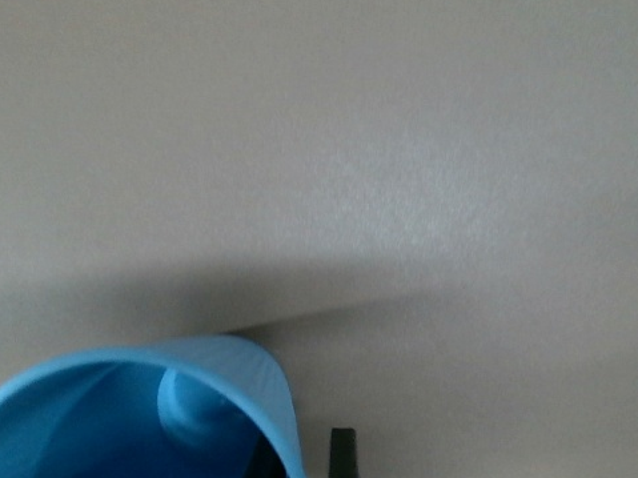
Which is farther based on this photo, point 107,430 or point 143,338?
point 143,338

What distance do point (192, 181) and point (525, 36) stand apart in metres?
0.147

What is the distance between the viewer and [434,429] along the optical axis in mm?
207

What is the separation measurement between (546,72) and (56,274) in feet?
0.705

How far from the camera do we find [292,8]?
0.693ft

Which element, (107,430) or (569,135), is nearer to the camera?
(107,430)

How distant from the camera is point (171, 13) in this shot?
212 millimetres

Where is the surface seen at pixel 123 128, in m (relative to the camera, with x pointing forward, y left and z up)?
(0.212, 0.078, 0.044)

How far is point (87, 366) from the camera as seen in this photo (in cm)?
14.8

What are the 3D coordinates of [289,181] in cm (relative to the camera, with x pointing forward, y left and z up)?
(21.0, 1.2, 2.3)

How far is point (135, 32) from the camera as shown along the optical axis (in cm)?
21.3

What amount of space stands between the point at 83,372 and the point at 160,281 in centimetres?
6.6

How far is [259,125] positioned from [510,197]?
0.106 metres

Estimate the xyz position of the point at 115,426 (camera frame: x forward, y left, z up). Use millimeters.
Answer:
(179, 71, -66)

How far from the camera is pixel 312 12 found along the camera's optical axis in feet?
0.692

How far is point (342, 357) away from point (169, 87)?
0.129 meters

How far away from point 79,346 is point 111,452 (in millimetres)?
54

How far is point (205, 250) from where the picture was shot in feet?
0.691

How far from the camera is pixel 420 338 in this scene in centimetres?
20.8

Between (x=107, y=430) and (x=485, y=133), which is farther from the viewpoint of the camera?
(x=485, y=133)

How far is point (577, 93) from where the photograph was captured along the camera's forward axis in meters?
0.208
